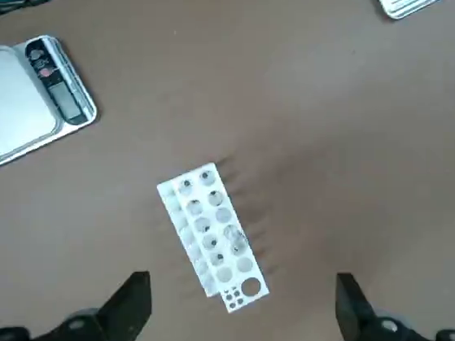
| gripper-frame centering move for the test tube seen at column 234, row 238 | left: 3.8 centimeters, down: 8.4 centimeters |
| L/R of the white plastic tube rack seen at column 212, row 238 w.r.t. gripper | left |
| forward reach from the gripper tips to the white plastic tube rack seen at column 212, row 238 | 30.4 centimeters |
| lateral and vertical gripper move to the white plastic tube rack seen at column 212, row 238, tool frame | left: 7.0 centimeters, down: 8.2 centimeters |
